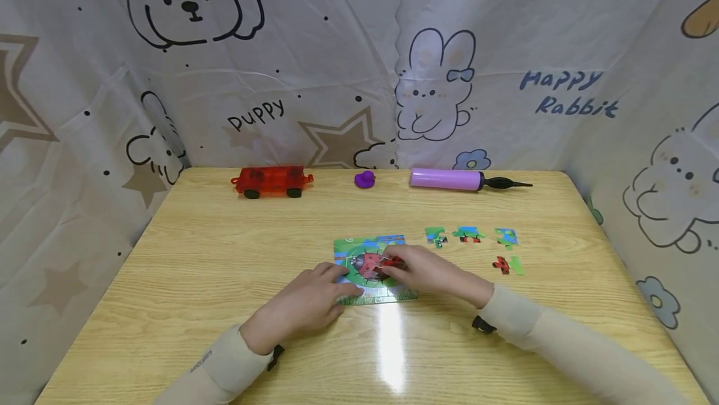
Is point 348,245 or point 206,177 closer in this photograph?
point 348,245

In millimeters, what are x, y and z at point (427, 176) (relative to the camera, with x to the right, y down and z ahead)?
(160, -71, 653)

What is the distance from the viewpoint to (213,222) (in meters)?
0.623

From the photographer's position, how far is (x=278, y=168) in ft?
2.178

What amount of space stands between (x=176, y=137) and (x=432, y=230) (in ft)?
2.223

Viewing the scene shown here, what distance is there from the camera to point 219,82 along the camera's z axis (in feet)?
1.824

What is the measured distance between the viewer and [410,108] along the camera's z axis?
22.85 inches

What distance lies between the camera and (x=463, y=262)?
0.549m

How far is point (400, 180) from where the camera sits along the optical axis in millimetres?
692

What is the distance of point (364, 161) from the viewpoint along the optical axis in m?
0.702

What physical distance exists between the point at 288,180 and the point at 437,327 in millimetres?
462

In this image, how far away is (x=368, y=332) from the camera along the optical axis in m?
0.473

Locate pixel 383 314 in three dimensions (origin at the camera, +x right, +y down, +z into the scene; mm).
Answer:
(42, 219, 489)

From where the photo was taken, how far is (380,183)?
27.15 inches

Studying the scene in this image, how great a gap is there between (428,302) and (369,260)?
0.447ft

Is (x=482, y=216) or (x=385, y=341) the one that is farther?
(x=482, y=216)

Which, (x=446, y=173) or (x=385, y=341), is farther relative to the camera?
(x=446, y=173)

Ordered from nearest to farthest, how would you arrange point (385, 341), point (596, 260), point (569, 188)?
point (385, 341) < point (596, 260) < point (569, 188)

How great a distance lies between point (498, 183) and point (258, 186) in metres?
0.571

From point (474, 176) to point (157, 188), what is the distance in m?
0.736

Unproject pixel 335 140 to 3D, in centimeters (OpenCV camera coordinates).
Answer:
(-5.9, -16.5, 65.2)

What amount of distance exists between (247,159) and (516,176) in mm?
679

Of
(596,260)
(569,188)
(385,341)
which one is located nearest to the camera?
(385,341)
